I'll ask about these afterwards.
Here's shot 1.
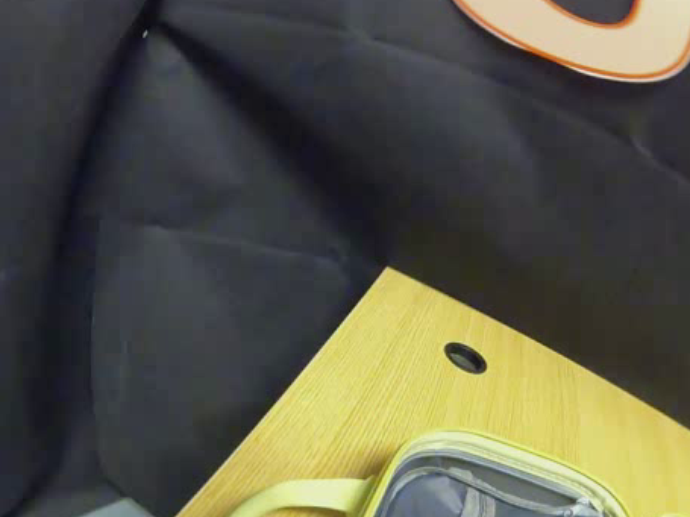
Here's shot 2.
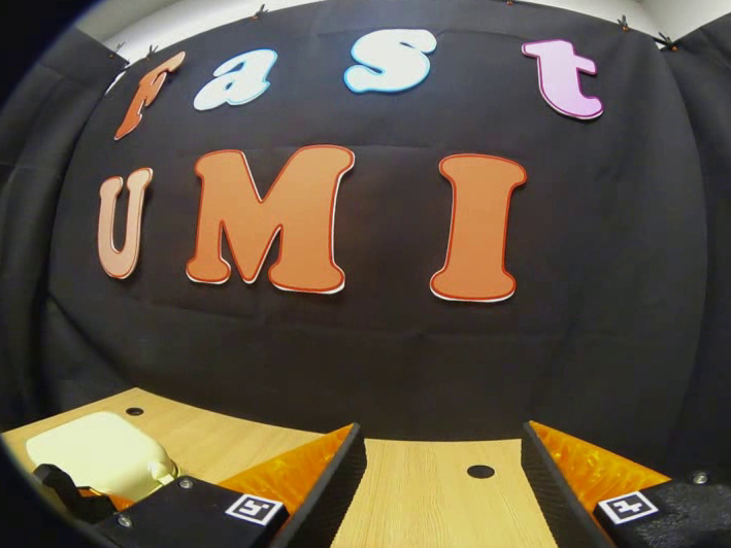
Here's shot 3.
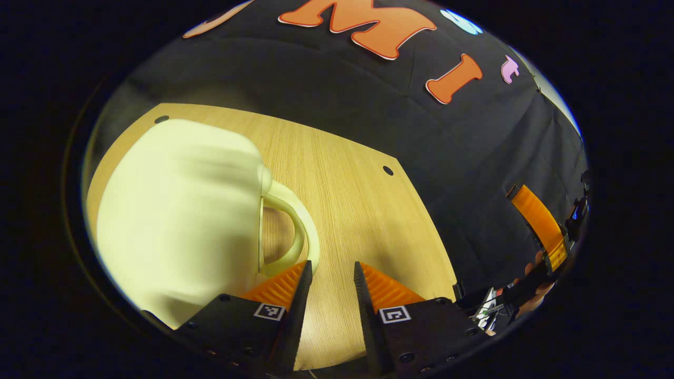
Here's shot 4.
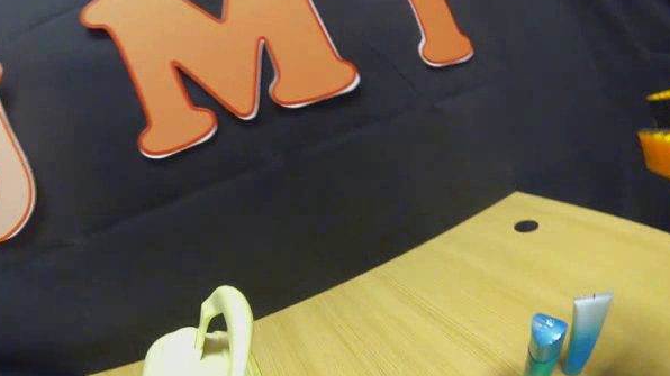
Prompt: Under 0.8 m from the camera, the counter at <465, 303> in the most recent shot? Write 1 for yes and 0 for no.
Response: 1

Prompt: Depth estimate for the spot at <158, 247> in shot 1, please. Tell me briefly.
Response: Around 0.701 m.

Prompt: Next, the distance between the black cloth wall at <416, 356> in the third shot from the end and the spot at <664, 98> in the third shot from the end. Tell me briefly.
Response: Estimated: 0.948 m.

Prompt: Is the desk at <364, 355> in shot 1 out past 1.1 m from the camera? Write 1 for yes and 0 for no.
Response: 0

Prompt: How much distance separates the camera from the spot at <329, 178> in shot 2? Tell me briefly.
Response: About 0.614 m from the camera.

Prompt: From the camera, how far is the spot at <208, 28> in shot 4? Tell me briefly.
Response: It's about 0.347 m away.

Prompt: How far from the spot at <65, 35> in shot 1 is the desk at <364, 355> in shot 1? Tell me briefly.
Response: Approximately 0.548 m.

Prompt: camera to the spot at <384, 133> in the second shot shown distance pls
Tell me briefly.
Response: The spot at <384, 133> in the second shot shown sits about 0.606 m away.

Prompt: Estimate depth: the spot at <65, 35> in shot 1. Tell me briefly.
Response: It's about 0.443 m away.

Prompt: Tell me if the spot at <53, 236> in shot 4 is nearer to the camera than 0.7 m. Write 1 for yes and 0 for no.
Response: 1

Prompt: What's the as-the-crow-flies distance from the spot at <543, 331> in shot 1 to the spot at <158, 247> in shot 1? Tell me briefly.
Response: approx 0.592 m

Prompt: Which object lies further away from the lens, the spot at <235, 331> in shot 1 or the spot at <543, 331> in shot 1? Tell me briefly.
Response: My answer is the spot at <235, 331> in shot 1.

